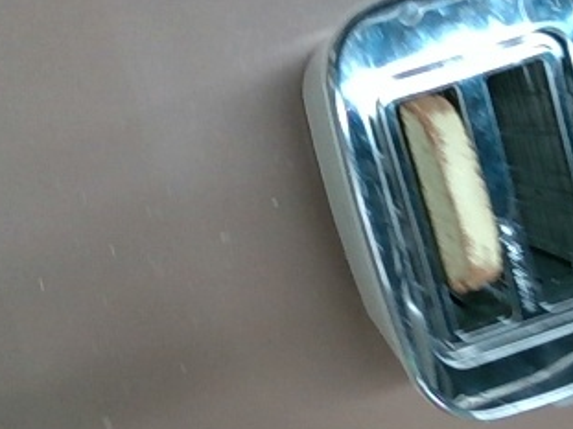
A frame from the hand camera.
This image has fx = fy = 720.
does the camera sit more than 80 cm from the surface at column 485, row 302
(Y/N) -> N
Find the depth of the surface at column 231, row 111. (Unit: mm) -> Estimated at 549 mm.
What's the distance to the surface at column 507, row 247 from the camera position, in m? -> Approximately 0.389 m.
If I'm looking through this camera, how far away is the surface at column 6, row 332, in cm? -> 56.1 cm or so.
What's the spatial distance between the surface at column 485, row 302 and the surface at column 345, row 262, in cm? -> Straight line: 17.0 cm.
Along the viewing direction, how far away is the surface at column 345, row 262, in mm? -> It's 567 mm away.
